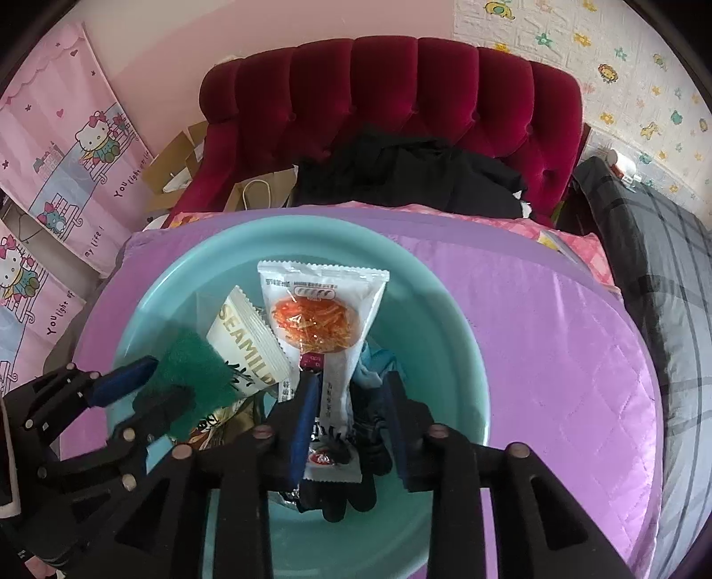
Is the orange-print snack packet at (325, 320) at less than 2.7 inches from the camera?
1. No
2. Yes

1

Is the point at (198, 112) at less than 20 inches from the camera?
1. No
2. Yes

1

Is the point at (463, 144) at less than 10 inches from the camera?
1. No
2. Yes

1

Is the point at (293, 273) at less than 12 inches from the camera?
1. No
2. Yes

2

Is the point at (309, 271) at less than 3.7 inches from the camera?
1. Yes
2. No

2

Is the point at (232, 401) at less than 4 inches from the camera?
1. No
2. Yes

1

